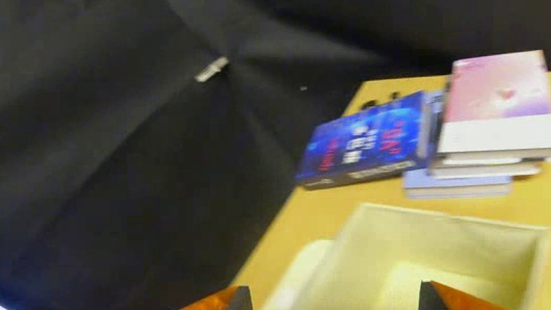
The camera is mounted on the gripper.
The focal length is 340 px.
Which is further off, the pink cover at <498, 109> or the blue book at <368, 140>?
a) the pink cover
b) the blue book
b
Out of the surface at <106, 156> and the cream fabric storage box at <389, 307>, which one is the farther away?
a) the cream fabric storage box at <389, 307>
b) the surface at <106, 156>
b
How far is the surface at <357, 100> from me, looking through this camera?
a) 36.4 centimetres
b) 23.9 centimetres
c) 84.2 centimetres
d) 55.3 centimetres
c
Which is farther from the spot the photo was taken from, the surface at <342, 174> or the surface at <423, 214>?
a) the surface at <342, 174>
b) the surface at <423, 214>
a
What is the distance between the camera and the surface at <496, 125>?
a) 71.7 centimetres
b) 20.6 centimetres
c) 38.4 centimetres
c
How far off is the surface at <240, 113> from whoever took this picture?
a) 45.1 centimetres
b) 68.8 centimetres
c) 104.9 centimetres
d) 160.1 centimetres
c
